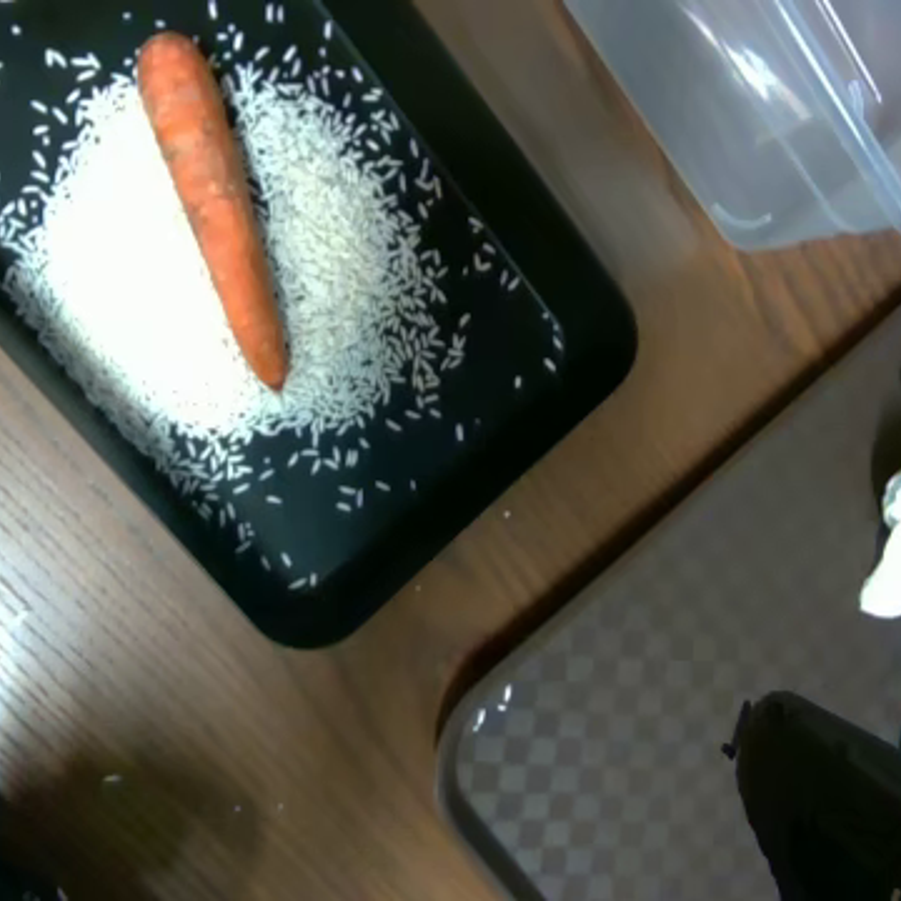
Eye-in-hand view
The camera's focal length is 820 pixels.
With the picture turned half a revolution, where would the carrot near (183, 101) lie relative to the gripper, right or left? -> right
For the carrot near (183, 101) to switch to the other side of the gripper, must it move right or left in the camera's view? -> right
